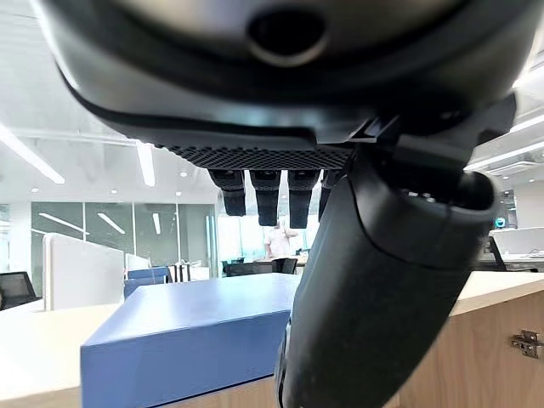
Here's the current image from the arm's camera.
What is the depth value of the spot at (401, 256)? 0.061 m.
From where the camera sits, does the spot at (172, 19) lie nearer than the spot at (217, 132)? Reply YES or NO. YES.
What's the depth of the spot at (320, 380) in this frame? 0.077 m.
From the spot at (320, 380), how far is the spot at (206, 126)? 0.078 m.
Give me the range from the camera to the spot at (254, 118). 0.061 m.
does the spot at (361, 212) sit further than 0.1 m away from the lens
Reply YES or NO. NO.
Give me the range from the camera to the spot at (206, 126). 0.064 m.
